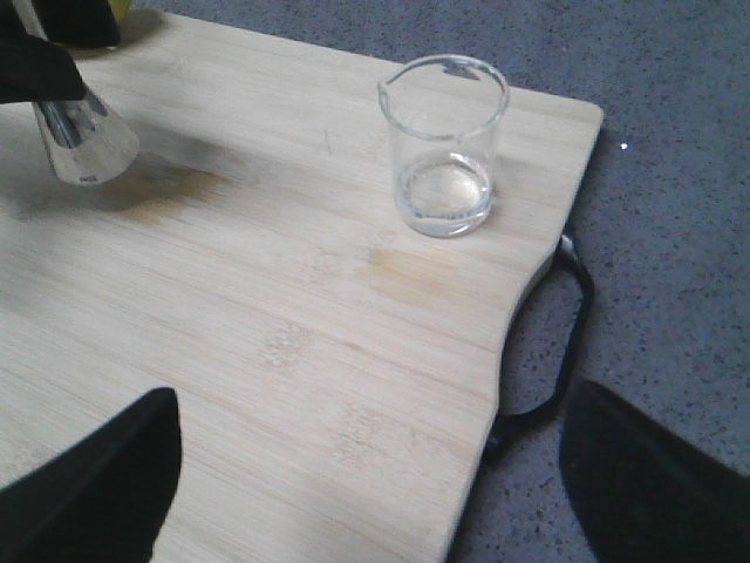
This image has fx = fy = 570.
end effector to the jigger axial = 0.158 meters
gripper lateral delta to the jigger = 0.124 meters left
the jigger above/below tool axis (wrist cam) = 0.034 meters up
